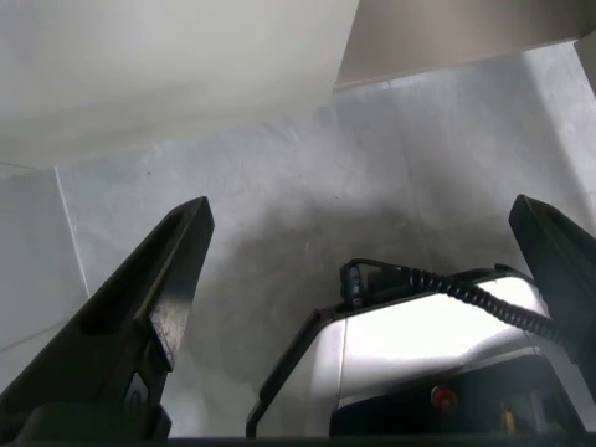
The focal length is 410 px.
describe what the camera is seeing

Two dark gripper fingers reach in over a grey tiled floor, with a white and black machine with a cable at the bottom and pale panels at the top.

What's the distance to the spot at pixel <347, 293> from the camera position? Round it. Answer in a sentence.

It's 47 centimetres away.

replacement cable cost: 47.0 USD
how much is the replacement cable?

47.0 USD

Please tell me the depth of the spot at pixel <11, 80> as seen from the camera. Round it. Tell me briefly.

Approximately 27 centimetres.

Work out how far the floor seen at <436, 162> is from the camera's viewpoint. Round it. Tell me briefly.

66 centimetres or so.

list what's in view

gripper fingers, tiled floor, coiled cable, white and black machine, pale panels

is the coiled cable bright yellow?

No, the coiled cable is black.

